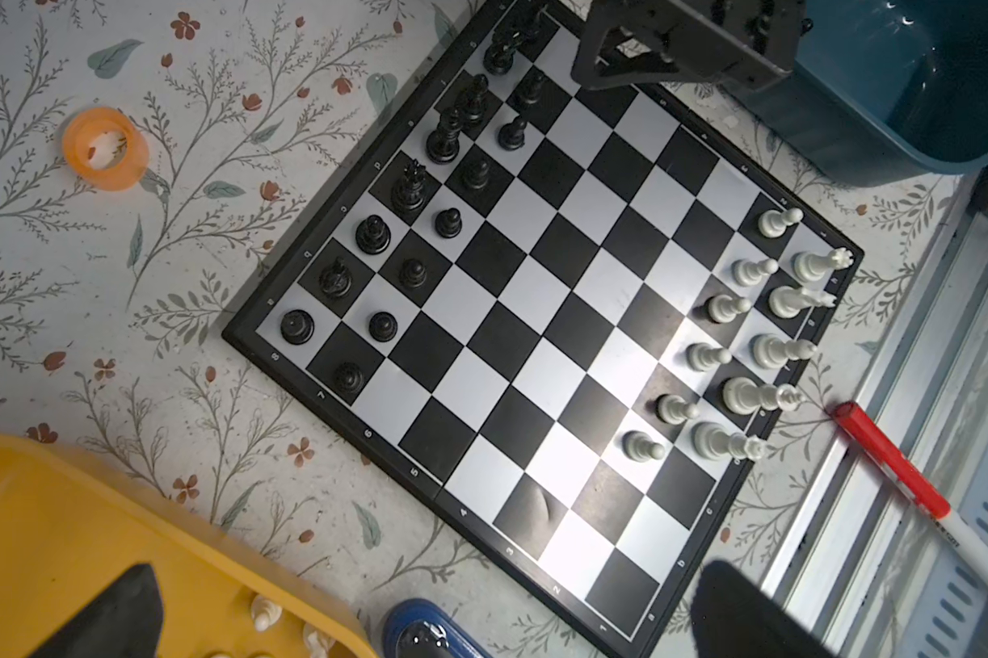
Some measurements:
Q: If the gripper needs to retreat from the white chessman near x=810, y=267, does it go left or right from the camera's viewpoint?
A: left
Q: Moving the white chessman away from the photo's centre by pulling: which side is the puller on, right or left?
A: right
